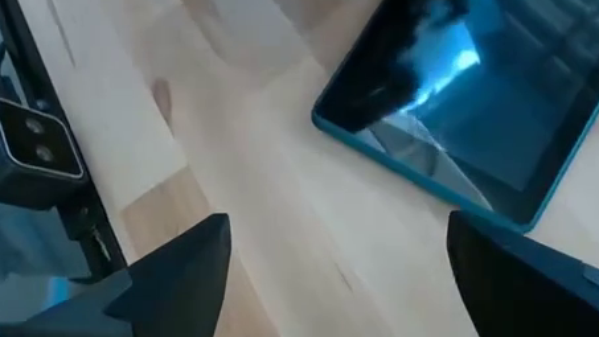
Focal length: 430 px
1. Please report the distance between the lens and the point at (21, 98). [cm]
26.9 cm
2. Please report the distance between the lens and the point at (183, 315). [cm]
7.5 cm
3. Please report the distance between the lens and the point at (197, 311). [cm]
8.2 cm
4. Please report the distance between the lens and the point at (62, 49). [cm]
27.1 cm
5. Please report the distance between the lens and the point at (434, 7). [cm]
20.8 cm
6. Please report the distance between the lens and the point at (217, 161). [cm]
22.0 cm
7. What's the range from the camera to the point at (202, 24), in cm?
24.6 cm
